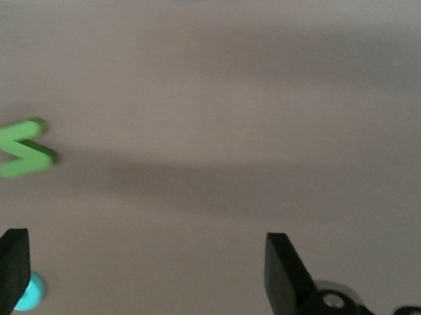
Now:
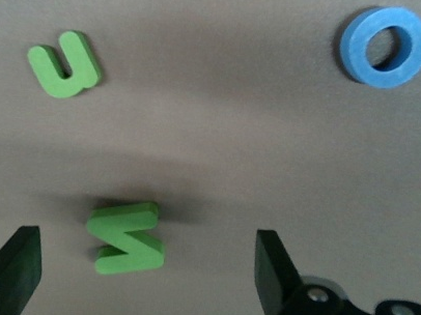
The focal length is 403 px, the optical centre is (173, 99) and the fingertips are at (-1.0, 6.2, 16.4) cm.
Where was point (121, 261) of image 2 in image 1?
[19, 165]
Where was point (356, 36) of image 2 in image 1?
out of view
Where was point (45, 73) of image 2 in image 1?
out of view
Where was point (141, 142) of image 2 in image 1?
[18, 69]
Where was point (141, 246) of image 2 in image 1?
[32, 151]
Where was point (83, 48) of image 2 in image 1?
out of view
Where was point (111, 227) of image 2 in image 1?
[4, 138]
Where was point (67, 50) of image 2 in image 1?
out of view
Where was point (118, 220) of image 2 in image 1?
[7, 130]
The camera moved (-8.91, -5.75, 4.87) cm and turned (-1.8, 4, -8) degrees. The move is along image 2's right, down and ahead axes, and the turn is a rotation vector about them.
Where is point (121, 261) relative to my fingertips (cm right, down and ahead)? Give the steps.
In image 1: (19, 165)
Lens distortion: small
Without the rotation = (19, 165) rotated by (1.8, -4, 8) degrees = (-21, 129)
Parallax in x = -21 − 121 = -142 px
Pixels from centre = -21 − 173 = -194 px
Depth = (focal length × move right − pixels from centre × move ahead) / parallax = (403 × (-8.91) − (-194) × 4.87) / (-142) = (-3590.73 − (-944.78)) / (-142) = -2645.95 / (-142) = 18.6 cm
Right of the camera = (x − centre x) × depth / focal length = (121 − 173) × 18.6 / 403 = -2.4 cm
Down from the camera = (y − centre y) × depth / focal length = (261 − 99) × 18.6 / 403 = 7.5 cm
From the fingertips = (right, down, depth) − fingertips = (-2.4, 7.5, 18.6) − (-1.0, 6.2, 16.4) = (-1.4, 1.3, 2.2) cm
Would the fingertips close on that exact spot? no
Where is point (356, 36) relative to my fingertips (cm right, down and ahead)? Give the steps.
In image 1: out of view, so can't triangulate
Estimated depth ≈ 15.9 cm
Right of the camera = (x − centre x) × depth / focal length = (356 − 173) × 15.9 / 403 = 7.2 cm
Down from the camera = (y − centre y) × depth / focal length = (36 − 99) × 15.9 / 403 = -2.5 cm
From the fingertips = (right, down, depth) − fingertips = (7.2, -2.5, 15.9) − (-1.0, 6.2, 16.4) = (8.2, -8.7, -0.5) cm
Would the fingertips close on that exact spot? no
